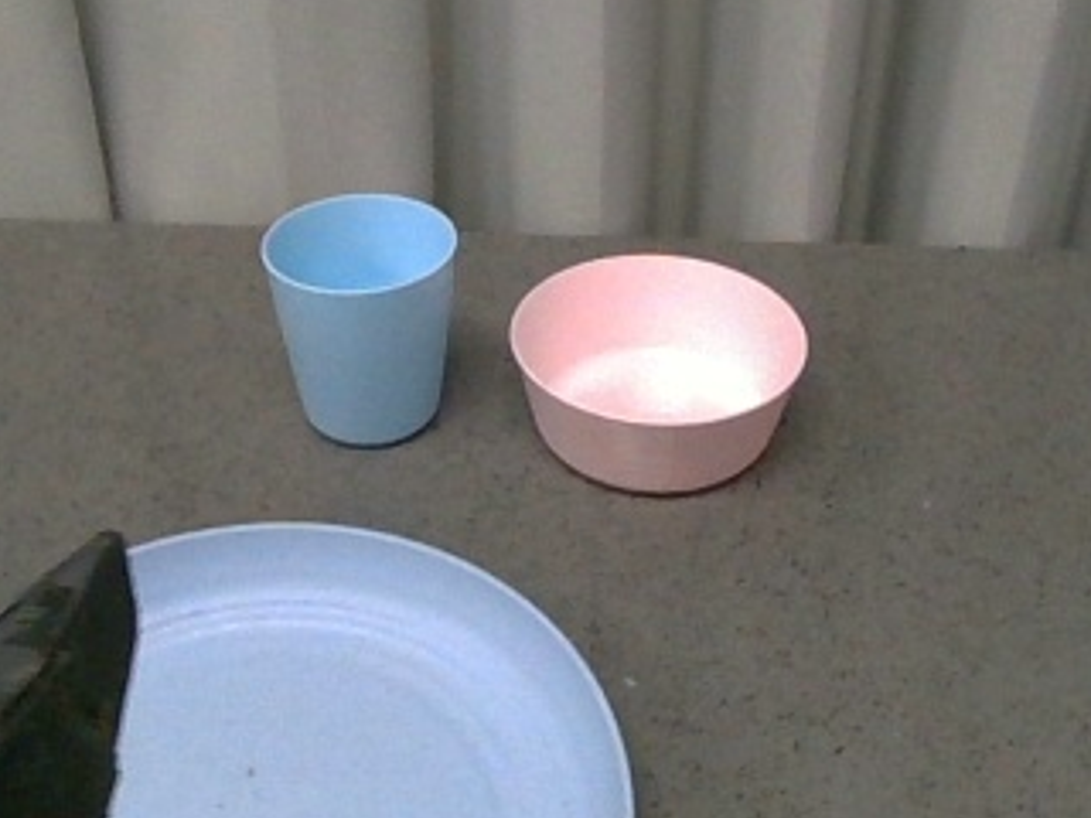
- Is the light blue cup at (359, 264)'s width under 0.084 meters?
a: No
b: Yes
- b
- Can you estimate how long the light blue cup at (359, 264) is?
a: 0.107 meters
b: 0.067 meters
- a
